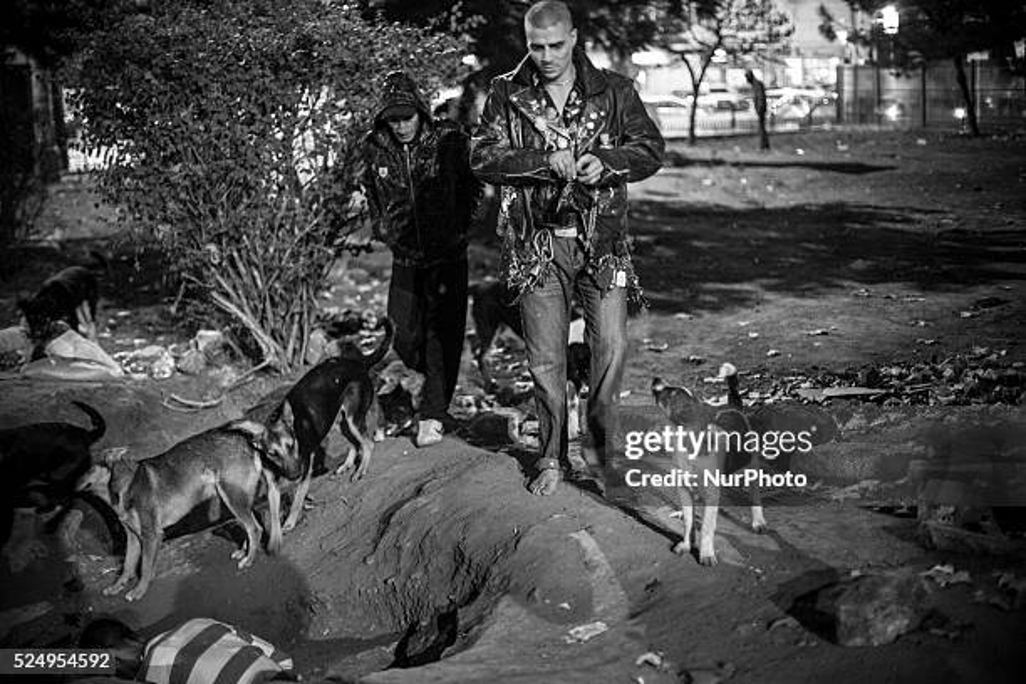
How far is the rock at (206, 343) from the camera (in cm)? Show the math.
Edges: (193, 341), (223, 341)
Actual size ≈ 24.3 cm
Size in the image = 223 − 193 = 30 px
Focal length ≈ 1280 px
Distance from the camera = focal length × actual size / size in the image = 1280 × 24.3 / 30 = 1036.8 cm
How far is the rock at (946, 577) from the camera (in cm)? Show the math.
Edges: (922, 575), (970, 575)
Actual size ≈ 17.6 cm
Size in the image = 970 − 922 = 48 px
Distance from the camera = focal length × actual size / size in the image = 1280 × 17.6 / 48 = 469.3 cm
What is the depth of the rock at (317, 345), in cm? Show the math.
Edges: (314, 329), (314, 364)
Actual size ≈ 27.1 cm
Size in the image = 364 − 329 = 35 px
Distance from the camera = focal length × actual size / size in the image = 1280 × 27.1 / 35 = 991.1 cm
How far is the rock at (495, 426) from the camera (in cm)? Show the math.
Edges: (467, 426), (520, 426)
Actual size ≈ 32.7 cm
Size in the image = 520 − 467 = 53 px
Distance from the camera = focal length × actual size / size in the image = 1280 × 32.7 / 53 = 789.7 cm
